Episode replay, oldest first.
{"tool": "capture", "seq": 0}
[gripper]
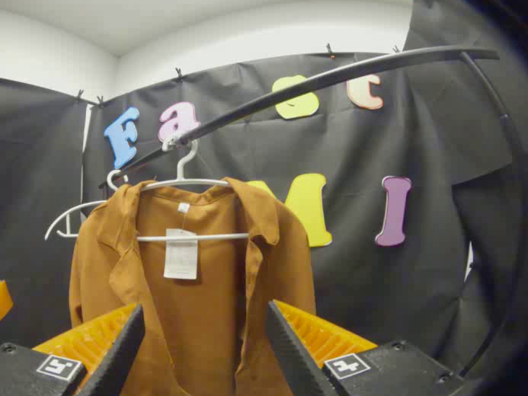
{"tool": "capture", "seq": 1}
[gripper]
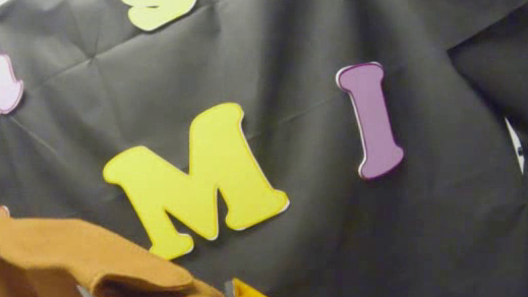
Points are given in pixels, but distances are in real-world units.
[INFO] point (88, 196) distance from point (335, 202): 592 millimeters.
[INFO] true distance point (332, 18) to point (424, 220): 660 millimeters.
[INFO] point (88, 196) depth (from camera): 687 millimeters.
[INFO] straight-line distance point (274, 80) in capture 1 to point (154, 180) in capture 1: 393 millimeters.
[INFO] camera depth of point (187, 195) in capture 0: 391 millimeters.
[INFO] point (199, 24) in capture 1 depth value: 794 millimeters.
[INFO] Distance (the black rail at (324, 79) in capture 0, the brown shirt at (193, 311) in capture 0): 410 millimeters.
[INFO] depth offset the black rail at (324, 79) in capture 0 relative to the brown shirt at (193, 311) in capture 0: -101 millimeters.
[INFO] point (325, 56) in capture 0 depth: 1117 millimeters.
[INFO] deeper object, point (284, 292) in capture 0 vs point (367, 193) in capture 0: Point (367, 193) in capture 0.
